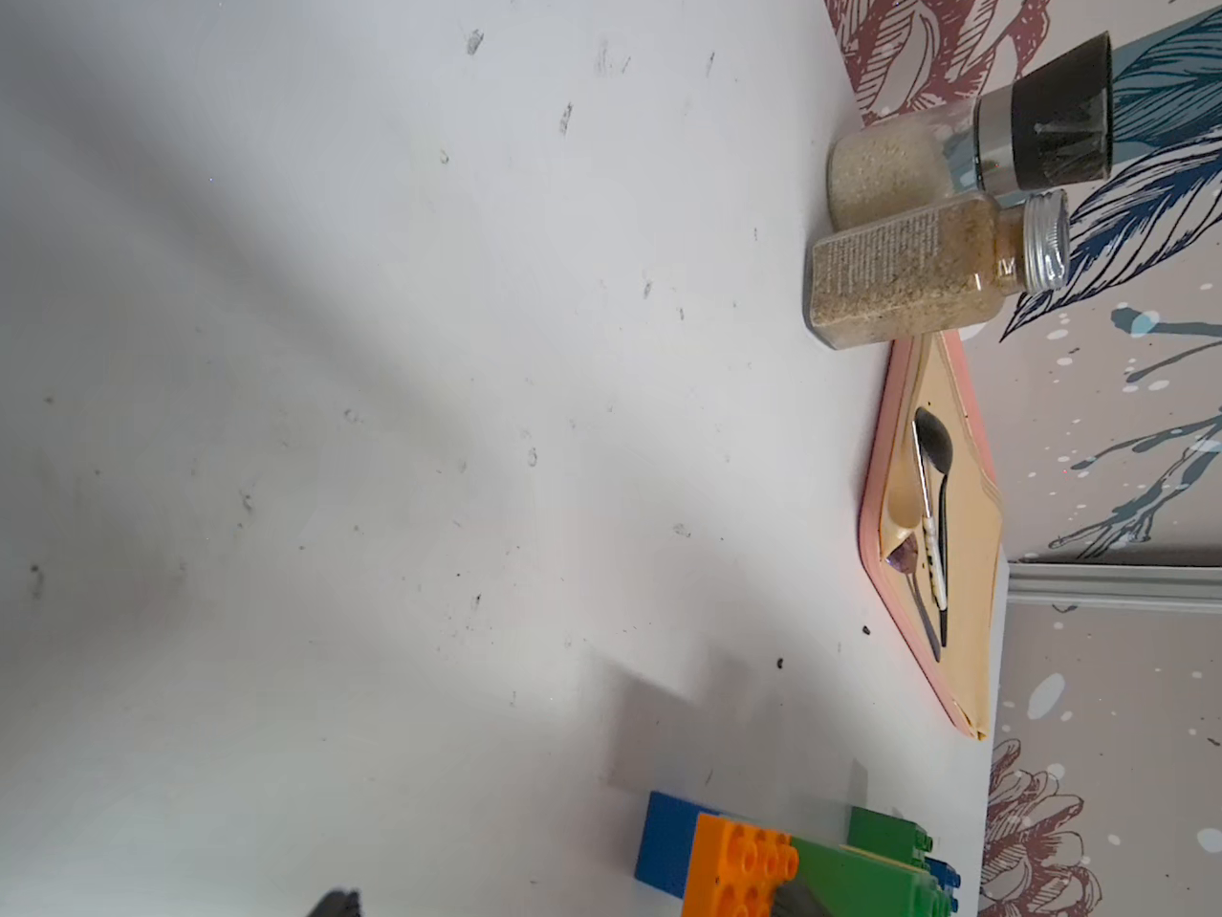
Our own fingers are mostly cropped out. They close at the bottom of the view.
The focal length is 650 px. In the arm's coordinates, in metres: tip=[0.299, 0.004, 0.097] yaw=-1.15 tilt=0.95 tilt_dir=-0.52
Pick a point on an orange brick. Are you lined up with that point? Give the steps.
Orange brick: at (744, 858)
Going straight down, the gripper lands at: (289, 788)
Offset right in the picture ~ 0.107 m
Offset up in the picture ~ -0.032 m
Picture right, in the arm's axes = (cos(yaw), sin(yaw)) = (cos(-1.15), sin(-1.15)) = (0.408, -0.913)
Picture up, in the arm's axes = (-sin(yaw), cos(yaw)) = (0.913, 0.408)
Move = offset right * picture right + offset up * picture up = 0.107 * (0.408, -0.913) + (-0.032) * (0.913, 0.408) = (0.014, -0.111) m
Goal = tip + move = (0.299, 0.004) + (0.014, -0.111) = (0.313, -0.107) m
Distance to move = sqrt(0.014**2 + (-0.111)**2) = 0.112 m
Lined up (within 0.02 m)? 0.112 >= 0.02, so no
